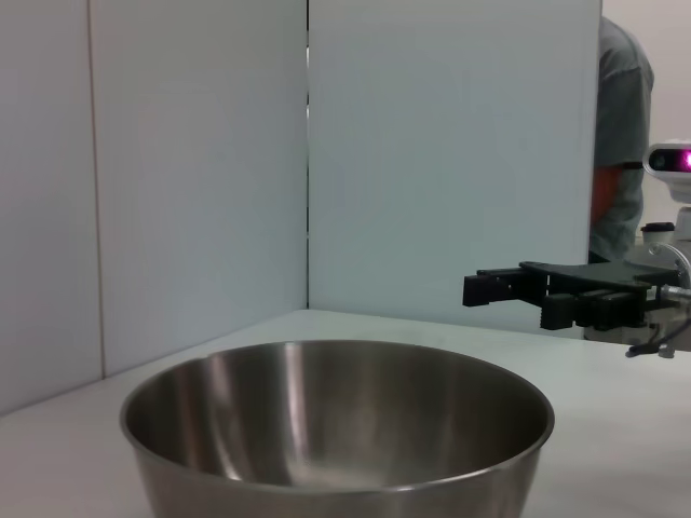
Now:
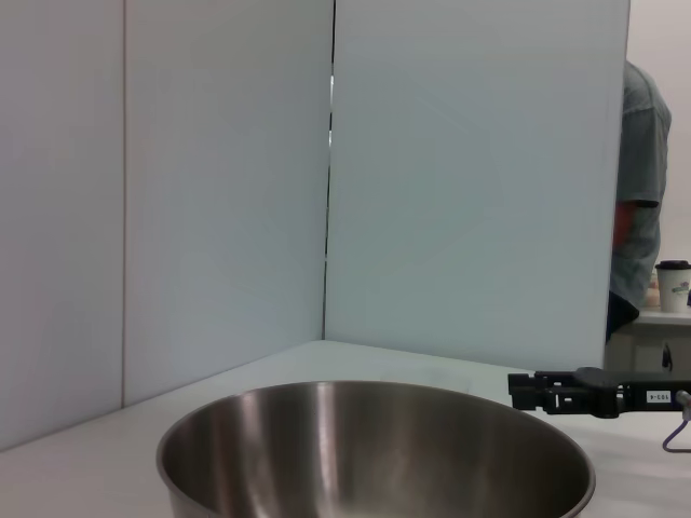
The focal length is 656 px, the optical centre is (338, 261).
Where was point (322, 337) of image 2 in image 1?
[306, 307]
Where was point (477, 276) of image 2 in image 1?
[456, 240]
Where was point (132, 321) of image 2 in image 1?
[108, 295]
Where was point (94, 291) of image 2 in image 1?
[67, 266]
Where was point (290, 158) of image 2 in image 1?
[265, 128]
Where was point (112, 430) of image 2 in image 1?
[92, 402]
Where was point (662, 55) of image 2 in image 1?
[643, 14]
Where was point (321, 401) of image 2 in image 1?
[289, 361]
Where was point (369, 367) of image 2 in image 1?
[351, 333]
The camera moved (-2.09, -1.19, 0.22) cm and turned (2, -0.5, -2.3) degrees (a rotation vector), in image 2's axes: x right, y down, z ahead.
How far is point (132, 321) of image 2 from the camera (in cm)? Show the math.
Match in image 1: (108, 295)
Lens distortion: small
Corrected for the turn = (108, 295) rotated by (-2, 0.5, 2.3) degrees = (112, 309)
Parallax in x = 112 - 132 = -20 px
Pixels from centre = 112 - 338 = -226 px
Depth = (focal length * move right - pixels from centre * move ahead) / parallax = (656 * (-2.09) - (-226) * 0.22) / (-20) = (-1371.04 - (-49.72)) / (-20) = -1321.32 / (-20) = 66.1 cm
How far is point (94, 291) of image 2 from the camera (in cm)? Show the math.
Match in image 1: (67, 266)
Lens distortion: small
Corrected for the turn = (67, 266) rotated by (-2, 0.5, 2.3) degrees = (73, 278)
Parallax in x = 73 - 94 = -21 px
Pixels from centre = 73 - 338 = -265 px
Depth = (focal length * move right - pixels from centre * move ahead) / parallax = (656 * (-2.09) - (-265) * 0.22) / (-21) = (-1371.04 - (-58.3)) / (-21) = -1312.74 / (-21) = 62.5 cm
